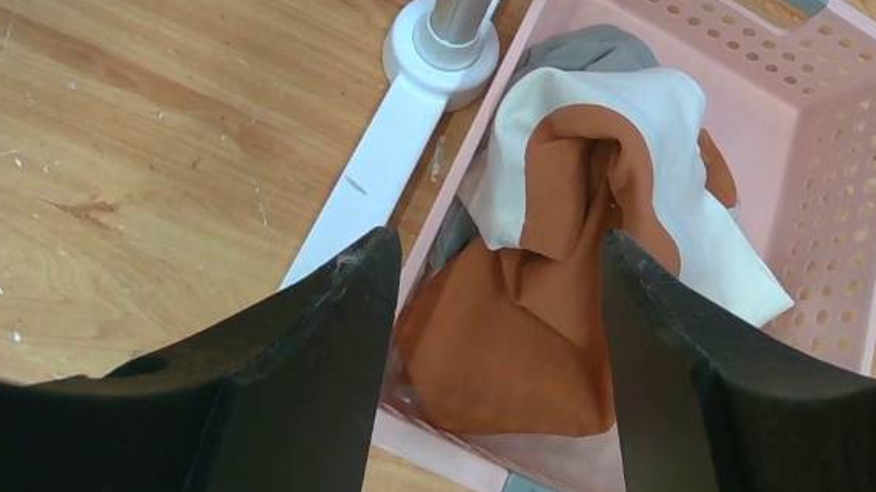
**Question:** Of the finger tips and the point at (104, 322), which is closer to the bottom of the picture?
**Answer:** the point at (104, 322)

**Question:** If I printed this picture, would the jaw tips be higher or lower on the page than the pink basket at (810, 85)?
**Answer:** lower

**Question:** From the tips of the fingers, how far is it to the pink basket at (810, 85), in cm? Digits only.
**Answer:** 32.8

